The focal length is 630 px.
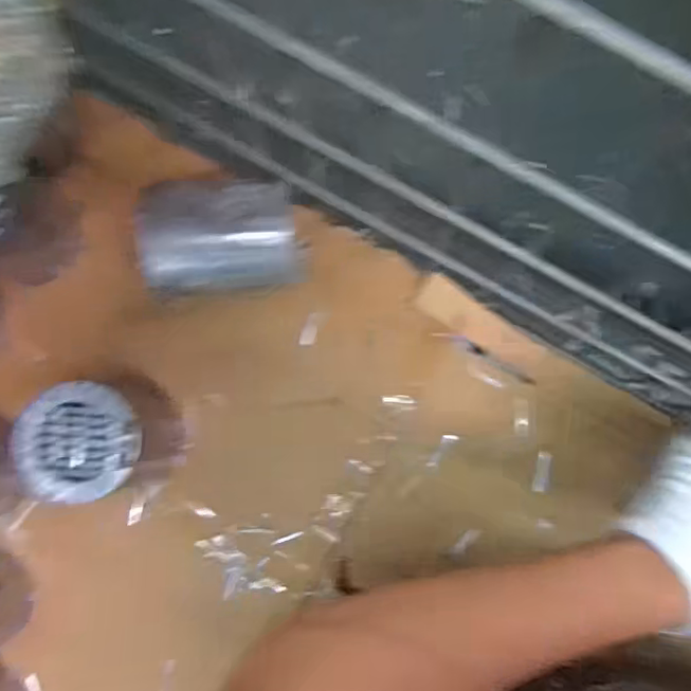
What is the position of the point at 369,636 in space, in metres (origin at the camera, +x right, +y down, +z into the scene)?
(0.012, 0.145, 0.298)

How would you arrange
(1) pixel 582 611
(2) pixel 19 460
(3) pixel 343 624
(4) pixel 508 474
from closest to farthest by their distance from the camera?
1. (3) pixel 343 624
2. (1) pixel 582 611
3. (2) pixel 19 460
4. (4) pixel 508 474

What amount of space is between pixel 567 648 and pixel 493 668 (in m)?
0.05

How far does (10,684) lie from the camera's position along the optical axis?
0.52 m

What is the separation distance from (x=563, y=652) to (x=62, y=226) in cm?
53.1

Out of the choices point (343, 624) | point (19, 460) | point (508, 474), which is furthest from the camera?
point (508, 474)

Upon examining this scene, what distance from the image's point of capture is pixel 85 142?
22.85 inches

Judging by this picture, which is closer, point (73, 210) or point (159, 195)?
point (159, 195)

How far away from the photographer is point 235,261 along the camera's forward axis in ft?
1.70

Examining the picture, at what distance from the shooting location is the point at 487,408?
1.777 ft

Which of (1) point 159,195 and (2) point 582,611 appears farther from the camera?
(1) point 159,195

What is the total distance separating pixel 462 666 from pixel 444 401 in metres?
0.27

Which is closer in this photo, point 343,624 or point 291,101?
point 343,624

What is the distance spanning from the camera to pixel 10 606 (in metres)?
0.53

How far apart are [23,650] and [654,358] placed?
593mm

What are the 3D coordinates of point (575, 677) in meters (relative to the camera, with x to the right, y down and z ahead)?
(0.201, 0.291, 0.521)

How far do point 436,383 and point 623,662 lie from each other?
0.29 meters

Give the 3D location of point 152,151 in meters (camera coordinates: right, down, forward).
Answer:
(-0.182, -0.180, 0.617)

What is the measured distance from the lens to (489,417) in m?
0.54

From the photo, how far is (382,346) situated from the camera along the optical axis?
0.56 metres

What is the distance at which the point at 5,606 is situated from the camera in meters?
0.52

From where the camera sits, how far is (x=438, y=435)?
54.4 cm

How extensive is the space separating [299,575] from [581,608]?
0.862 ft
